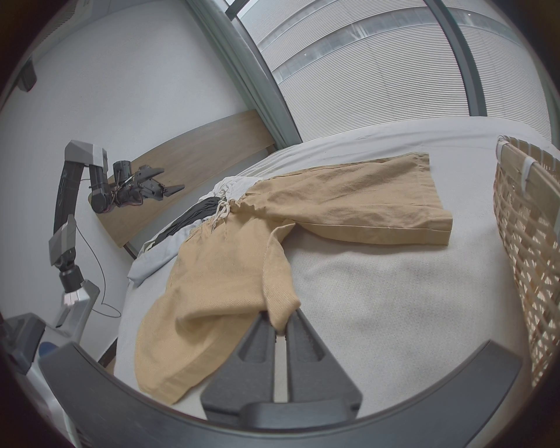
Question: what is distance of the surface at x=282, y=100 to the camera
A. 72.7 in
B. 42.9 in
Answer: B

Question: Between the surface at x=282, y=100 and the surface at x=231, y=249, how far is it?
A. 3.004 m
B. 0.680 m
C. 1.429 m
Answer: C

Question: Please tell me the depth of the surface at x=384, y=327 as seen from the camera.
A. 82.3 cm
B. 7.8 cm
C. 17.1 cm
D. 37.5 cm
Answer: B

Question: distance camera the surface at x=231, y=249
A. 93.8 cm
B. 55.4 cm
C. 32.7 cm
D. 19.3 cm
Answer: D

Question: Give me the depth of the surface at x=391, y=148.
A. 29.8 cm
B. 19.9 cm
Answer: A

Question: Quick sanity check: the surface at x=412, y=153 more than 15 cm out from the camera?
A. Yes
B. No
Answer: A

